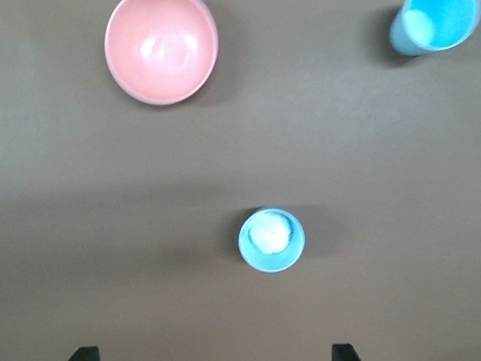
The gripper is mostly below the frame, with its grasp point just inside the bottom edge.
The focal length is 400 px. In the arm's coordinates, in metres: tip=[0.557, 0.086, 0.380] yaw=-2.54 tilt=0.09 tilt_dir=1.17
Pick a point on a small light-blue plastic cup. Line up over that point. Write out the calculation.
Small light-blue plastic cup: at (276, 261)
Spot straight below the gripper: (255, 204)
Offset right in the image ≈ 0.028 m
Offset up in the image ≈ -0.070 m
Image right, in the arm's axes = (cos(yaw), sin(yaw)) = (cos(-2.54), sin(-2.54)) = (-0.824, -0.566)
Image up, in the arm's axes = (-sin(yaw), cos(yaw)) = (0.566, -0.824)
Move = offset right × image right + offset up × image up = 0.028 × (-0.824, -0.566) + (-0.070) × (0.566, -0.824) = (-0.063, 0.042) m
Target = tip + move = (0.557, 0.086) + (-0.063, 0.042) = (0.494, 0.128) m
Distance to move = √((-0.063)² + 0.042²) = 0.076 m
Lined up before the move (within 0.02 m)? 0.076 ≥ 0.02, so no
